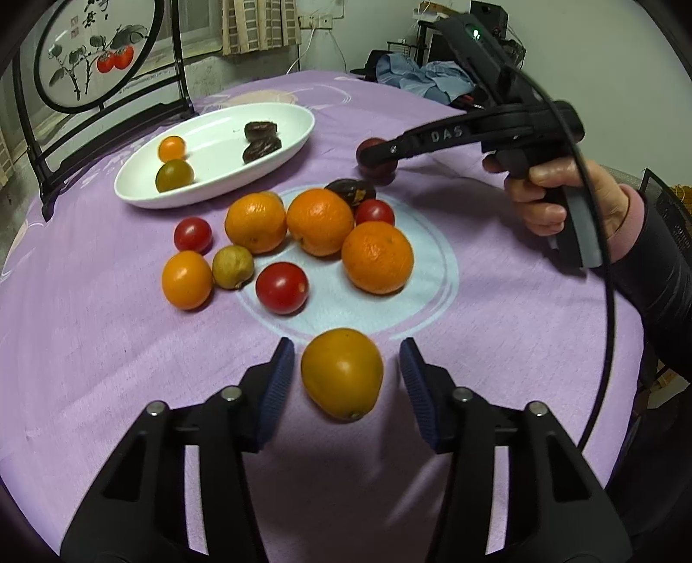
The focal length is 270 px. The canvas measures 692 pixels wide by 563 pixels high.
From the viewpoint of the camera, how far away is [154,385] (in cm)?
11.6

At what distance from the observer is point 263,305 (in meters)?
0.157

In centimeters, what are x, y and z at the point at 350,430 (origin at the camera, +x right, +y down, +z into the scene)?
(0.2, 7.5, 11.3)

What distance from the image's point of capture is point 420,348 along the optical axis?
14.1 cm

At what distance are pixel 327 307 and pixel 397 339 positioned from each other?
45 millimetres

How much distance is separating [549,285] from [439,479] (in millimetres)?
166

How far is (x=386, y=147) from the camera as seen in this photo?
19.1 centimetres

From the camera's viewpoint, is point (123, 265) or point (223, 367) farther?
point (123, 265)

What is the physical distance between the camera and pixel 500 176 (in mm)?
272

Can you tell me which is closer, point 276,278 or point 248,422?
point 248,422

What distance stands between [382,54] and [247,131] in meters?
1.145

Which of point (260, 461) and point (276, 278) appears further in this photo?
point (276, 278)

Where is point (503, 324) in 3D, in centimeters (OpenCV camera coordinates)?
(10.2, 3.2, 14.9)

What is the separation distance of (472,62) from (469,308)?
0.540 ft

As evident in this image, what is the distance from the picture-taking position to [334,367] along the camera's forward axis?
104 millimetres

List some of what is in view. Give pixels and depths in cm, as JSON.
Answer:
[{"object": "table", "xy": [498, 324], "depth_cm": 14.9}, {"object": "orange tomato", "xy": [187, 280], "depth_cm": 13.7}, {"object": "yellow-orange tomato", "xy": [341, 373], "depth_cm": 10.2}, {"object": "small greenish fruit", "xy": [232, 266], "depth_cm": 15.2}]

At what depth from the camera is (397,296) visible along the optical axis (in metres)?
0.163

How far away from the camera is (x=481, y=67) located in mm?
115
